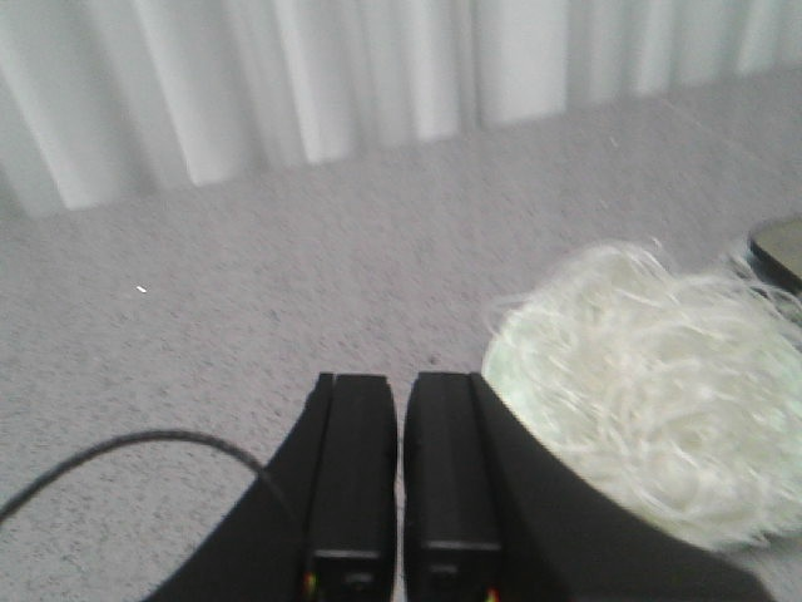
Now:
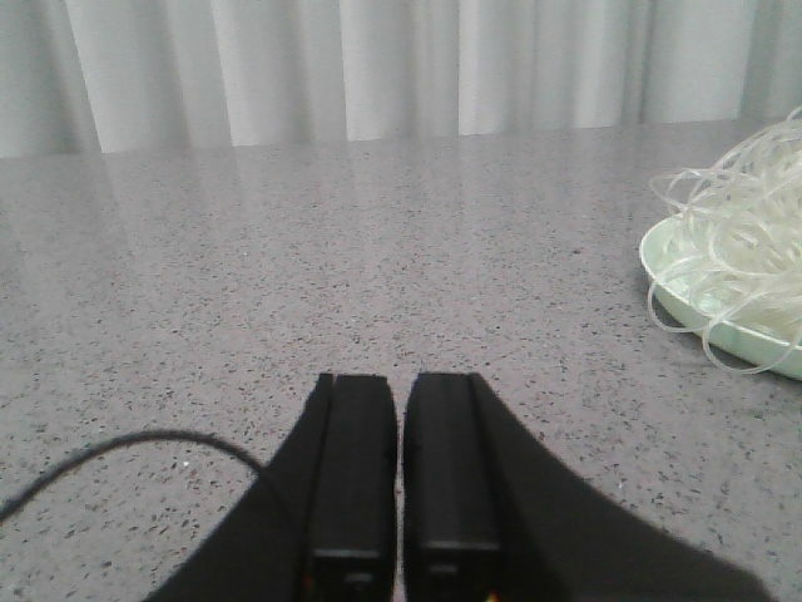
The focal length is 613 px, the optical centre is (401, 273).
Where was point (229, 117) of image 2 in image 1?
[58, 182]
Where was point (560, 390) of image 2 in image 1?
hidden
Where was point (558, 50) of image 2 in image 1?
[394, 68]
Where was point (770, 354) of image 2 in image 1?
hidden
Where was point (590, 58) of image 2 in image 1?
[426, 75]
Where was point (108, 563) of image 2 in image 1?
out of view
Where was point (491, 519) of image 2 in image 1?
on the gripper
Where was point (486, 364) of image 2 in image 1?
hidden
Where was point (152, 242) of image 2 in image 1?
[9, 406]
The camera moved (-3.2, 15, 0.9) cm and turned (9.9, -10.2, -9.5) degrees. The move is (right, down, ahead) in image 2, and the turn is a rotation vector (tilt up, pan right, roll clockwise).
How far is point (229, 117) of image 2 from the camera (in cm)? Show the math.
In image 1: (58, 182)
Lens distortion: small
Without the rotation = (58, 182) rotated by (-9.9, 10.2, 9.5) degrees = (203, 249)
Disparity in y = 249 - 117 = 132 px
Pixels from centre = 249 - 273 = -24 px
Depth = (focal length · move down - pixels from centre · move ahead) / disparity = (613 · 15 - (-24) · 0.9) / 132 = (9195 - (-21.6)) / 132 = 9216.6 / 132 = 69.8 cm
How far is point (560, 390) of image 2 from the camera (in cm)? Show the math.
In image 1: hidden, so can't triangulate
Estimated depth ≈ 25.4 cm
